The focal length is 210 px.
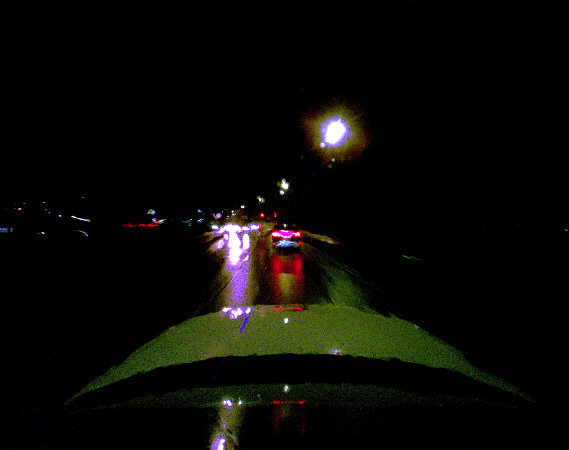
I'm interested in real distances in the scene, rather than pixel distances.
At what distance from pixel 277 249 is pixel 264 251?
733 millimetres

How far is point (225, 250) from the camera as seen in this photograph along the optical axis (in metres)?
12.8

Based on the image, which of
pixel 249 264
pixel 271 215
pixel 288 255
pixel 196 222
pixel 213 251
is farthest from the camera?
pixel 196 222

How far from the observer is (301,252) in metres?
11.6

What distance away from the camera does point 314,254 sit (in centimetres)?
1081

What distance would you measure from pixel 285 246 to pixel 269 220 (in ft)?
63.1

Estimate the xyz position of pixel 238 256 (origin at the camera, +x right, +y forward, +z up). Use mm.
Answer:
(-2474, 10458, -1579)

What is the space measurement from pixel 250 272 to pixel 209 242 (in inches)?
476

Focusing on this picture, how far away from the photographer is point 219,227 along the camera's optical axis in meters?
32.6

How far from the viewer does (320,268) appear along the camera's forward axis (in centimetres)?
732

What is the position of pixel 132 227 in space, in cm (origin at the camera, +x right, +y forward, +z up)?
(-1801, 2461, -40)

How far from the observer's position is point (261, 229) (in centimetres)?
3031

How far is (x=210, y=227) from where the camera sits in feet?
174

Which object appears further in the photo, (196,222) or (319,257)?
(196,222)

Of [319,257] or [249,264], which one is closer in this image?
[249,264]

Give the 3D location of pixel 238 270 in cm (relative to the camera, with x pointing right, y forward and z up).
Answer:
(-175, 739, -161)

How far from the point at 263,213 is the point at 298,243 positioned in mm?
19459

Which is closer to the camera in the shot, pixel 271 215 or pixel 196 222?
pixel 271 215

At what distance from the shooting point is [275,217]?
3079cm

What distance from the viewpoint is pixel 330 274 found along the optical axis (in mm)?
6553

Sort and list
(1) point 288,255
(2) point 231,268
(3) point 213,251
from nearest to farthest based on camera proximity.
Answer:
(2) point 231,268 → (1) point 288,255 → (3) point 213,251

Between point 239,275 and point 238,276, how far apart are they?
0.05 m

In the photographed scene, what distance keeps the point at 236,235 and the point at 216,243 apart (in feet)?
48.0
